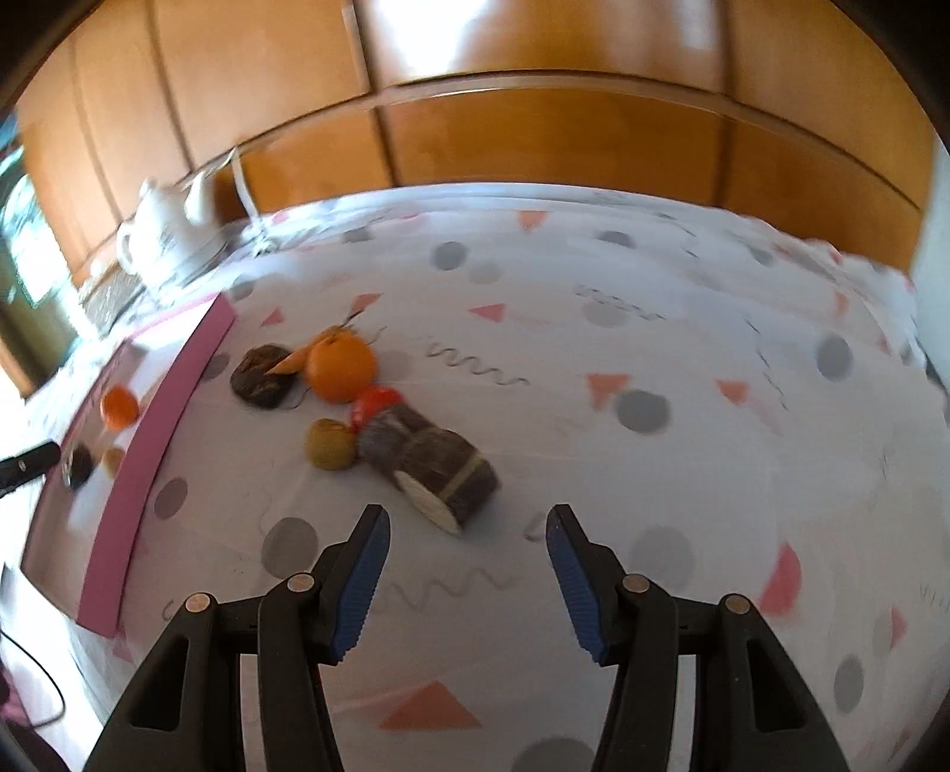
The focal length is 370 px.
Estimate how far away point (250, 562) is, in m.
0.14
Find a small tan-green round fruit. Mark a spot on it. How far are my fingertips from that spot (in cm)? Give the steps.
Where the fingertips would meet: pixel (469, 515), depth ≈ 12.9 cm
Small tan-green round fruit: pixel (331, 443), depth ≈ 16.3 cm
Ahead = object depth - fingertip depth = 16.3 - 12.9 = 3.4 cm
Right of the fingertips ≈ -6.4 cm
Down from the fingertips ≈ -2.3 cm
Distance = sqrt(ahead^2 + right^2 + down^2) = sqrt(3.4^2 + (-6.4)^2 + (-2.3)^2) = 7.6 cm
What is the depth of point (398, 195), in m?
0.38
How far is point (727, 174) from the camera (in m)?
0.26
